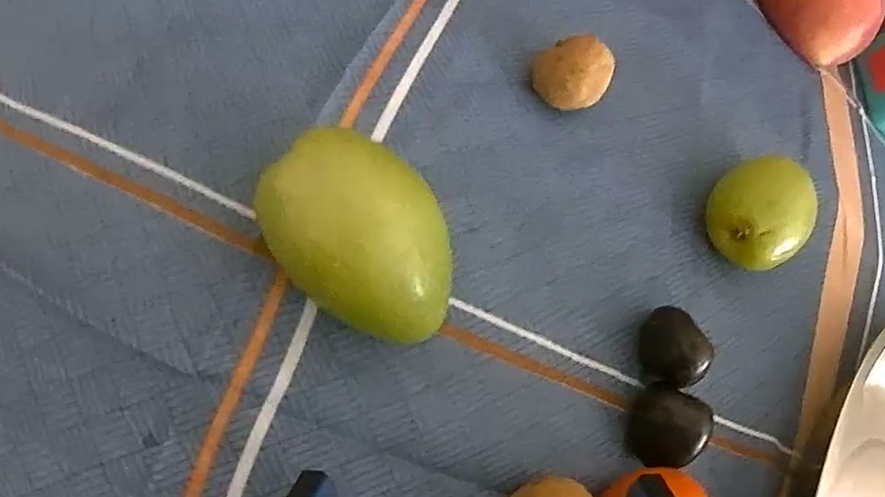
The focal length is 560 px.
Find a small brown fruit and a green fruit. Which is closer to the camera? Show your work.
Small brown fruit: pixel (571, 73), depth ≈ 15.3 cm
Green fruit: pixel (355, 229), depth ≈ 10.8 cm
Depths: 10.8 < 15.3
Answer: green fruit
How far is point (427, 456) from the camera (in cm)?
13.8
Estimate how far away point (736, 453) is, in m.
0.180
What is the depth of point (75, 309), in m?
0.107
